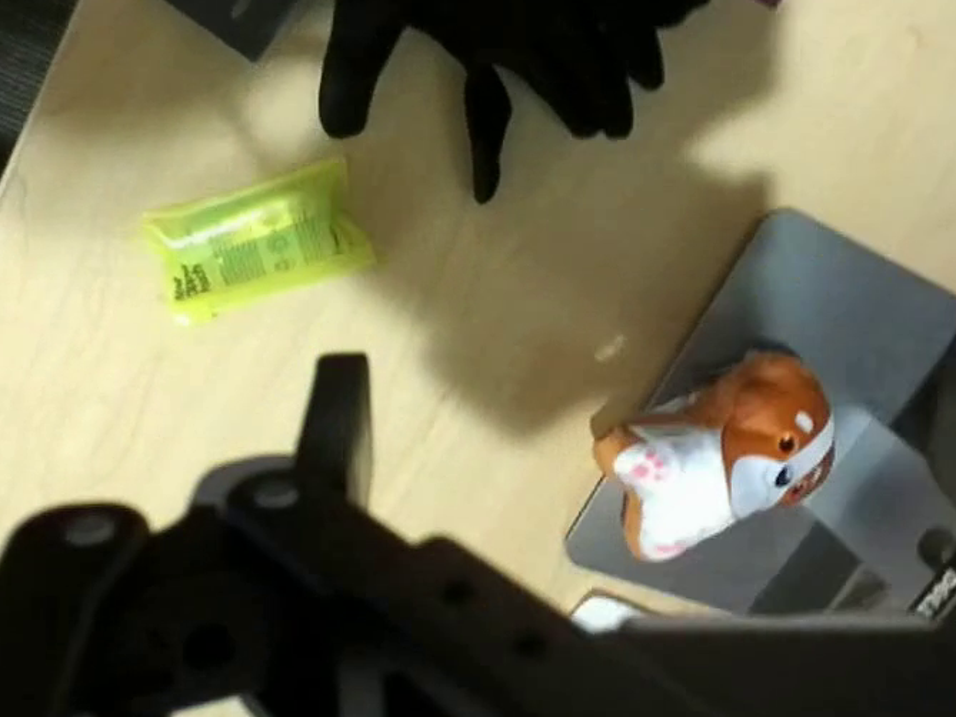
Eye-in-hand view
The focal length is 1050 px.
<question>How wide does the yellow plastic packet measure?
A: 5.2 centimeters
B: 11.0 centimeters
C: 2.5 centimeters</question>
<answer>A</answer>
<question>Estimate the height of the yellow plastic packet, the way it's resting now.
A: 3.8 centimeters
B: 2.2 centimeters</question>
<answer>B</answer>
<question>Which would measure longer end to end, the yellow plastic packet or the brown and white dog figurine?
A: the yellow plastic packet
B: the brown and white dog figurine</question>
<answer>B</answer>
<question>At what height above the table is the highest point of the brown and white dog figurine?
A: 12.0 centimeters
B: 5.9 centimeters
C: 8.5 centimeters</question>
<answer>C</answer>
